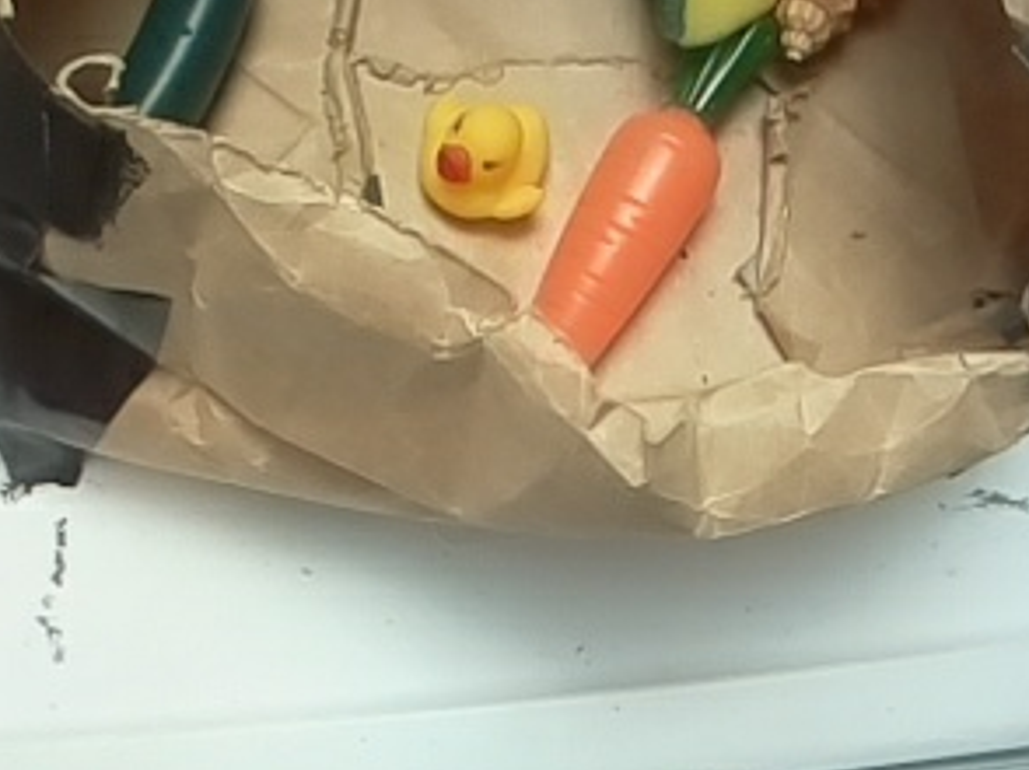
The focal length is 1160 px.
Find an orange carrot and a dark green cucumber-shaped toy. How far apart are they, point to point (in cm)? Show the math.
Orange carrot: at (652, 183), depth ≈ 27.6 cm
Dark green cucumber-shaped toy: at (180, 61), depth ≈ 28.0 cm
Gap across the image ≈ 11.9 cm
Depth gap = 28.0 - 27.6 = 0.4 cm
Distance = √(gap across the image² + depth gap²) = √(11.9² + 0.4²) = 11.9 cm
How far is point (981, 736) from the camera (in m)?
0.28
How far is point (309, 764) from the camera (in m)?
0.29
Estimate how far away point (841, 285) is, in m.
0.29
